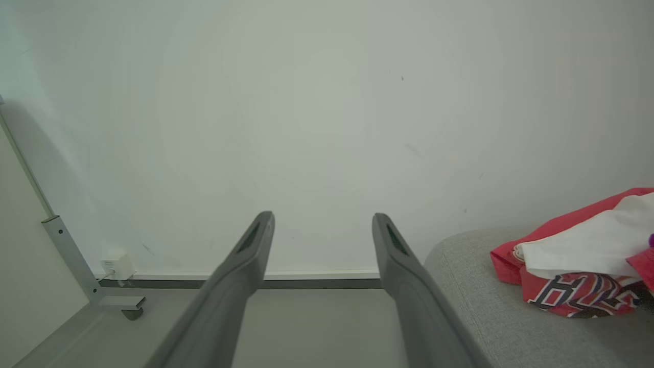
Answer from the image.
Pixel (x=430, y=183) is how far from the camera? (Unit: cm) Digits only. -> 62.2
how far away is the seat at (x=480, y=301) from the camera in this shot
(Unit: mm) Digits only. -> 295
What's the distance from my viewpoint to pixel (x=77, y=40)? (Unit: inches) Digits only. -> 23.8
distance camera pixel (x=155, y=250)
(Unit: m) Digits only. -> 0.857
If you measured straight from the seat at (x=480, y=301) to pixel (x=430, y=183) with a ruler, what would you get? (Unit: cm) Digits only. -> 37.6
